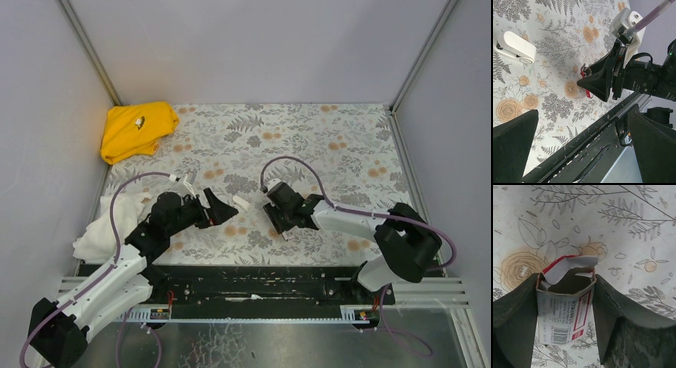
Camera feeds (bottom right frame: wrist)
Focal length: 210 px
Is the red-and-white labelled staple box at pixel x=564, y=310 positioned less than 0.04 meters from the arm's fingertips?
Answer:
yes
